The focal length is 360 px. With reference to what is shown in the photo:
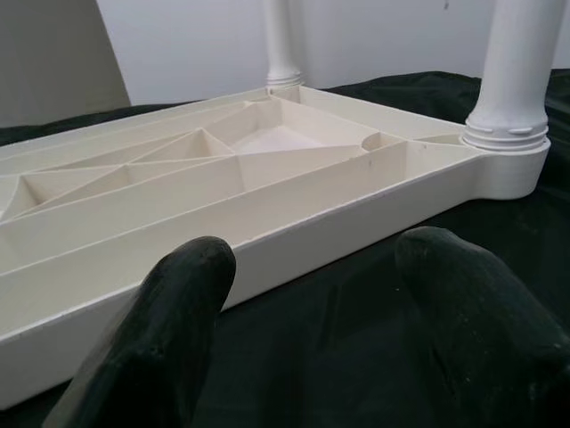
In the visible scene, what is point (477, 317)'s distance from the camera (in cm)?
6.6

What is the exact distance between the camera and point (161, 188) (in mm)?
269

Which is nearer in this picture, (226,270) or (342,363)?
(226,270)

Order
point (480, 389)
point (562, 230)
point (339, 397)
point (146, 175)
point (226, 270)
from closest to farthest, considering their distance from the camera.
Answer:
point (480, 389)
point (226, 270)
point (339, 397)
point (562, 230)
point (146, 175)

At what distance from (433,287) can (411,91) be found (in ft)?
1.579

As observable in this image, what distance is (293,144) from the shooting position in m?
0.400

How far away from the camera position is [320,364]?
0.515 ft

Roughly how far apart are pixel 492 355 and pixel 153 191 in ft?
0.814

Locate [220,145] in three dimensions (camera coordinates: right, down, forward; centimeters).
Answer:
(-6.0, -6.0, 33.4)

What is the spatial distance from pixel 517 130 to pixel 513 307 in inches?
8.57

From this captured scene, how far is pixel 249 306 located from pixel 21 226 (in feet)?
0.542

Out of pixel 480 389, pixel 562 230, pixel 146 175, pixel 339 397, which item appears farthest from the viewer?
pixel 146 175

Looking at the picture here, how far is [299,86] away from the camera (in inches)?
21.54

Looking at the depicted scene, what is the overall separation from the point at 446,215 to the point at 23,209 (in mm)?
325

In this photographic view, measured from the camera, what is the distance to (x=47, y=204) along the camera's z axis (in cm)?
25.6

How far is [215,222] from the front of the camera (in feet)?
0.717

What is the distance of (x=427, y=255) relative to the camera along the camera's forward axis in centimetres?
8.5

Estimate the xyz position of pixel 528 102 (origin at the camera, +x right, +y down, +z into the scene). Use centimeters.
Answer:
(16.0, -7.0, 23.3)

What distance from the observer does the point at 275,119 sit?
462mm

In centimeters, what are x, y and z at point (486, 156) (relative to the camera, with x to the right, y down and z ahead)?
(13.5, -3.6, 23.7)

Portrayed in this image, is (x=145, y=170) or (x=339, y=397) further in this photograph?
(x=145, y=170)

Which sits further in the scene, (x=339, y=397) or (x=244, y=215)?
(x=244, y=215)

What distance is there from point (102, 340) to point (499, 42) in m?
0.266
